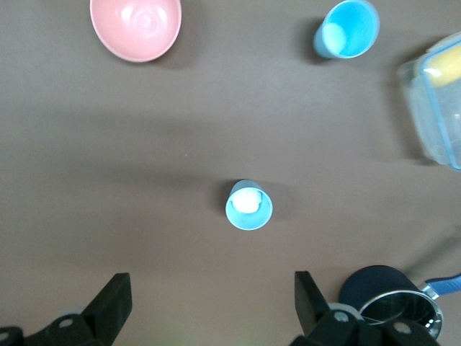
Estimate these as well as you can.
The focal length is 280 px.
> At which pixel can you see a pale cup, and how far away, in cm? Answer n/a if you can't see it.
<249, 205>, 52 cm
